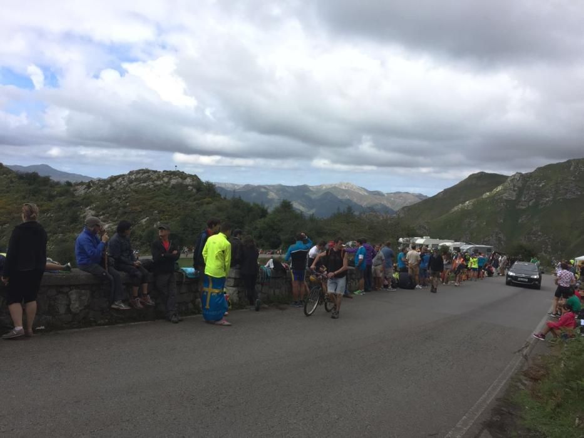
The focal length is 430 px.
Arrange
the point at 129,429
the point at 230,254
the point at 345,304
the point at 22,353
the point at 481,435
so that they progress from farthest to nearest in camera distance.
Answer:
the point at 345,304
the point at 230,254
the point at 22,353
the point at 481,435
the point at 129,429

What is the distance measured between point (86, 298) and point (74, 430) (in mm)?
3921

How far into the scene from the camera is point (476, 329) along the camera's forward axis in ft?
33.7

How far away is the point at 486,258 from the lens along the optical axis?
33.8 metres

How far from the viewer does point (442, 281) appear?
2394 centimetres

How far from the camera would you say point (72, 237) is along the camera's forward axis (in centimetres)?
6069

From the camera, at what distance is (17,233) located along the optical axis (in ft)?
19.6

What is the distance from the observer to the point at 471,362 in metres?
7.33

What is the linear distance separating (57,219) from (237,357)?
265ft

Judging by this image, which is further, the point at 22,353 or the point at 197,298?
the point at 197,298

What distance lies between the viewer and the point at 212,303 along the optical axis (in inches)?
320

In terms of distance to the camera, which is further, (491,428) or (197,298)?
(197,298)

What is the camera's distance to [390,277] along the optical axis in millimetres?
17500

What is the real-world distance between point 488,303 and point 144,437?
1481 cm

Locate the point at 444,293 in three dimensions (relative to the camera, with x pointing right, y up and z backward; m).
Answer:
(6.41, -3.14, -17.86)

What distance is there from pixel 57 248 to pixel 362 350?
47345 mm

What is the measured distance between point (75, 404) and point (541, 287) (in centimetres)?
2903

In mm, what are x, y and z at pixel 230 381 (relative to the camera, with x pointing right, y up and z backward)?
(-755, -1987, -5184)

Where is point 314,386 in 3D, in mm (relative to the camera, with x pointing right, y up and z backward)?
(282, -2097, -5328)

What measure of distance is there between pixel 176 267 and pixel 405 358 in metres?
4.66

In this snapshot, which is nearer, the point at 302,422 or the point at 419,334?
the point at 302,422

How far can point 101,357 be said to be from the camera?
5.66 metres

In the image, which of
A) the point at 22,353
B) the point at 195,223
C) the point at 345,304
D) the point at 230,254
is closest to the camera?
the point at 22,353
